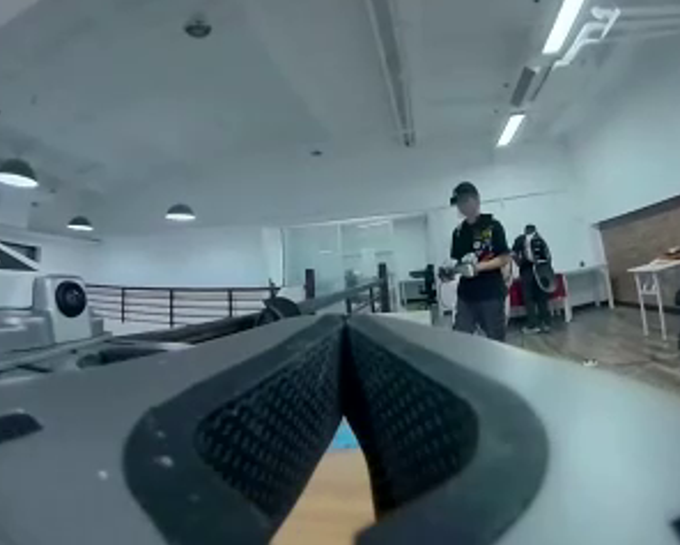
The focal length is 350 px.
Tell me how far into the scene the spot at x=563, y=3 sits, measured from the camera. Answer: Roughly 71.9 inches.
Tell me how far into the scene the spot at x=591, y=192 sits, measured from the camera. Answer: Roughly 204.4 inches.
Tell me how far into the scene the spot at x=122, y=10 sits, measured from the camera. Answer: Roughly 86.6 inches.
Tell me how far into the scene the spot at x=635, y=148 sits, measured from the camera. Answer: Roughly 142.7 inches.
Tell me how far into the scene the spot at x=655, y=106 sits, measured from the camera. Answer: Roughly 115.5 inches.
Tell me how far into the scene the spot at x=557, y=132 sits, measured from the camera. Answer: Roughly 208.5 inches.
